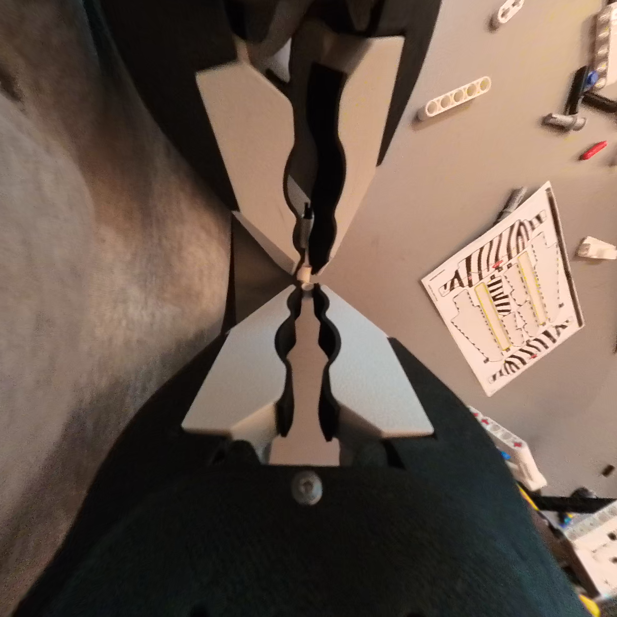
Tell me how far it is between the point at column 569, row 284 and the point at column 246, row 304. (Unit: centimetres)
25.6

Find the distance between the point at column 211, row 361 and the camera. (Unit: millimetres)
83

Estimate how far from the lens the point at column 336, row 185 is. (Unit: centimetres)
10.8

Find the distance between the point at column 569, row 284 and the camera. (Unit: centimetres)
21.0

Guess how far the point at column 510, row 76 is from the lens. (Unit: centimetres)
15.0

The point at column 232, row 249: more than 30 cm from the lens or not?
No.

